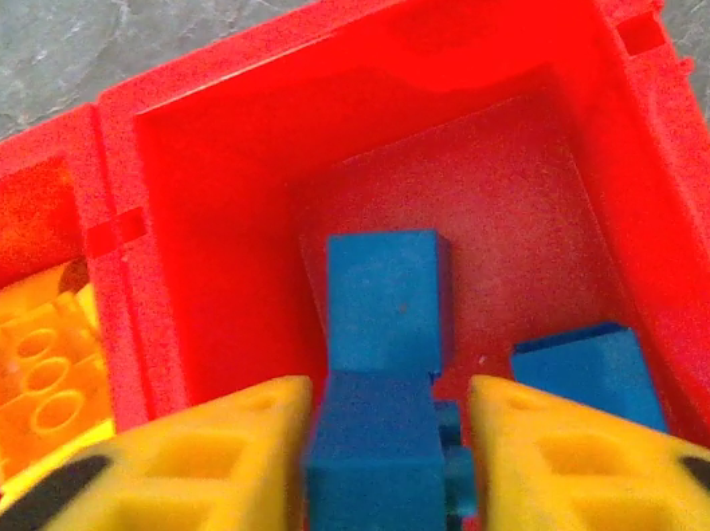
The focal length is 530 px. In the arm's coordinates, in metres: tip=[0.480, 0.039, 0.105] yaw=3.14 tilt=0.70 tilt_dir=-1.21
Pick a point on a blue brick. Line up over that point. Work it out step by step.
Blue brick: pixel (372, 457)
Where the gripper would land: (392, 401)
Error right in the image ≈ 0.003 m
Error up in the image ≈ -0.004 m
Image right, in the arm's axes = (cos(yaw), sin(yaw)) = (cos(3.14), sin(3.14)) = (-1.000, 0.002)
Image up, in the arm's axes = (-sin(yaw), cos(yaw)) = (-0.002, -1.000)
Move = error right · image right + error up · image up = 0.003 · (-1.000, 0.002) + (-0.004) · (-0.002, -1.000) = (-0.003, 0.004) m
New position = tip + move = (0.480, 0.039) + (-0.003, 0.004) = (0.477, 0.043) m
Length of the move = √((-0.003)² + 0.004²) = 0.005 m
Lined up before the move (within 0.02 m)? 0.005 < 0.02, so yes
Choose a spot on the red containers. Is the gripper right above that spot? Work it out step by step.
Red containers: pixel (359, 42)
Where the gripper would land: (392, 401)
Error right in the image ≈ -0.010 m
Error up in the image ≈ 0.075 m
Image right, in the arm's axes = (cos(yaw), sin(yaw)) = (cos(3.14), sin(3.14)) = (-1.000, 0.002)
Image up, in the arm's axes = (-sin(yaw), cos(yaw)) = (-0.002, -1.000)
Move = error right · image right + error up · image up = -0.010 · (-1.000, 0.002) + 0.075 · (-0.002, -1.000) = (0.010, -0.075) m
New position = tip + move = (0.480, 0.039) + (0.010, -0.075) = (0.490, -0.036) m
Length of the move = √(0.010² + (-0.075)²) = 0.076 m
Lined up (within 0.02 m)? 0.076 ≥ 0.02, so no
